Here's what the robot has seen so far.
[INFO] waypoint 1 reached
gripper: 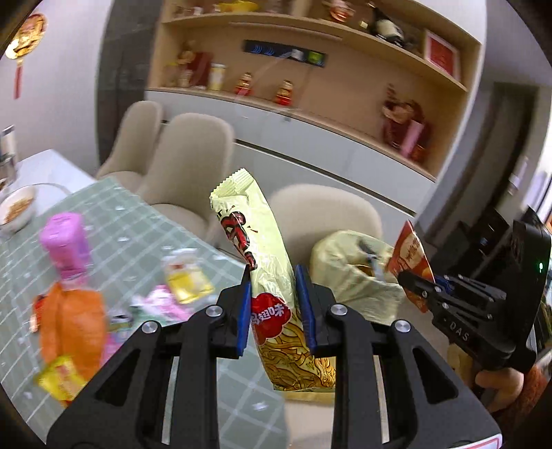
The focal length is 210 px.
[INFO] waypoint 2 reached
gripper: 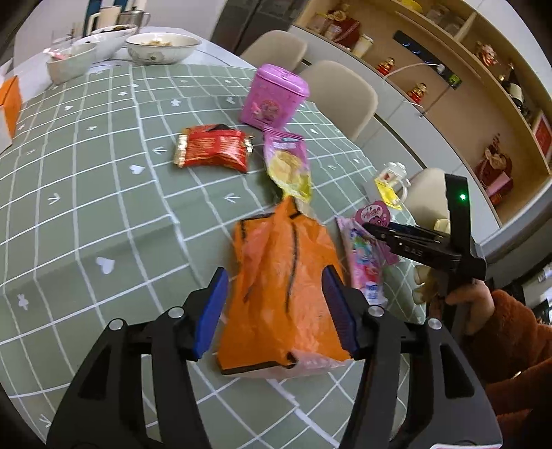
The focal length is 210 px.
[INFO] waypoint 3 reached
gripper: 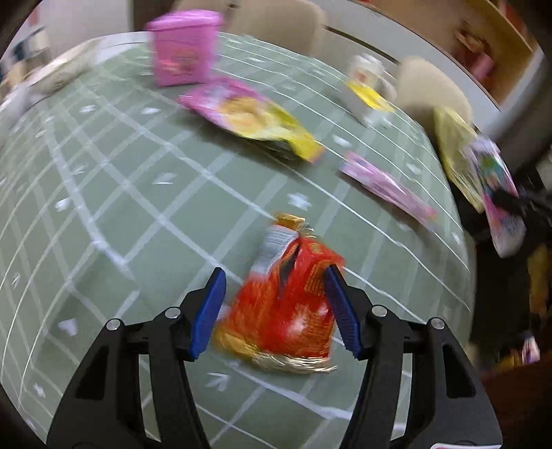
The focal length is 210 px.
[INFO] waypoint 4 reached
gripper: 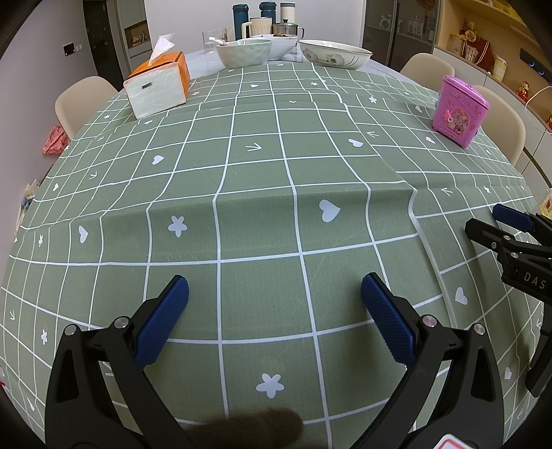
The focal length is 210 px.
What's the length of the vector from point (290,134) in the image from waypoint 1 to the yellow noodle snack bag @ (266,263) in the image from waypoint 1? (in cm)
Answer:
86.7
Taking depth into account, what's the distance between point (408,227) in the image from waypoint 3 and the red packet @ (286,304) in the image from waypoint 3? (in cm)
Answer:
14.8
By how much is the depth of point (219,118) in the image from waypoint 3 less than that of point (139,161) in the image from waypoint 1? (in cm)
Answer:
86.0
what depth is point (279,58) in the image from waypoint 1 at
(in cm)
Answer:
92.5
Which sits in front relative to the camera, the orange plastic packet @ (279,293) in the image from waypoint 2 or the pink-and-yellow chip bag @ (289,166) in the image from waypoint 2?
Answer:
orange plastic packet
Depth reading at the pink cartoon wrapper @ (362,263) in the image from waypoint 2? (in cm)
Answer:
23.5
